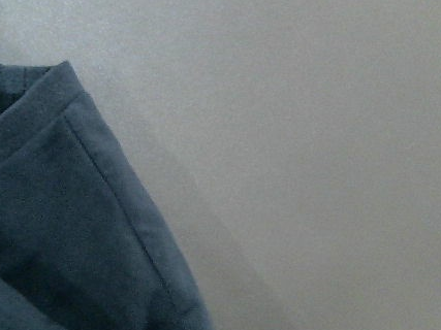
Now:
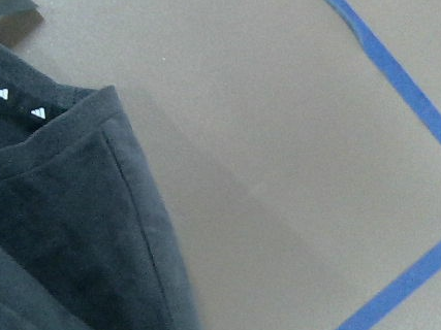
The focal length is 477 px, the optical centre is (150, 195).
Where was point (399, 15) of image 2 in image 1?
out of view
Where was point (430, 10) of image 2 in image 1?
out of view
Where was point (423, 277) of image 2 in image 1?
out of view
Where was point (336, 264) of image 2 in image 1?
out of view
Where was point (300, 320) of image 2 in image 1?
out of view
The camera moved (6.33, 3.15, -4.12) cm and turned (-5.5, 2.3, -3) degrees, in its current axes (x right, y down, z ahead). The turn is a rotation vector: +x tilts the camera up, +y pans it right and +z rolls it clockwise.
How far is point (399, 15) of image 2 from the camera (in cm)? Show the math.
Same point in image 1: out of view, so can't triangulate
Estimated depth ≈ 24.5 cm
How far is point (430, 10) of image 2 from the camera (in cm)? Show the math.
Same point in image 1: out of view, so can't triangulate
Estimated depth ≈ 24.5 cm
